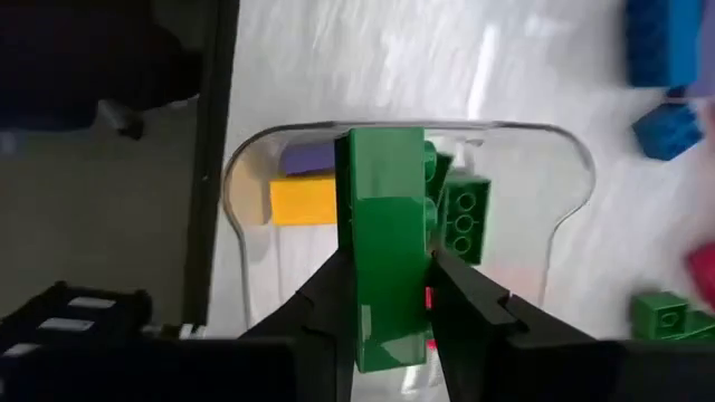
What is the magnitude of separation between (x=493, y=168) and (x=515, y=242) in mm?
67

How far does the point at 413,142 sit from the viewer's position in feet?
0.31

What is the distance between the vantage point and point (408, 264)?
9.6cm

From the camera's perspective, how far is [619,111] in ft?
0.90

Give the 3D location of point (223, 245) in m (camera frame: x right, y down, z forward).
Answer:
(-0.100, 0.032, 0.268)

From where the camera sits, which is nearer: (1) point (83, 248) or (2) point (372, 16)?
(2) point (372, 16)

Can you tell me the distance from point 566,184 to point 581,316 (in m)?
0.13

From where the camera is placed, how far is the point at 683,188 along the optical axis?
297 mm

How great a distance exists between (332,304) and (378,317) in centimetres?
3.2

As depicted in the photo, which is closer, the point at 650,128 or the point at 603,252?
the point at 650,128

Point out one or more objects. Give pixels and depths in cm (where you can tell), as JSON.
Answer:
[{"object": "yellow block", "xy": [304, 201], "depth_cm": 22.9}, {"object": "clear tray", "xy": [564, 151]}, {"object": "long green block", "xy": [384, 246], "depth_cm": 9.6}]

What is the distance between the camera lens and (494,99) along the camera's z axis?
0.856 ft

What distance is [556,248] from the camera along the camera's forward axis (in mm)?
300

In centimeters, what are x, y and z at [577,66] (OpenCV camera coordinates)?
(15.9, -9.8, 26.1)

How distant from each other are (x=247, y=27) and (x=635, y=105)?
0.29 meters

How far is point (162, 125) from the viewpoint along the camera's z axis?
81.4 centimetres

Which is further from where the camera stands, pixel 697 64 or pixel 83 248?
pixel 83 248

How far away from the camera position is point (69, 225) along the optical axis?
870 millimetres
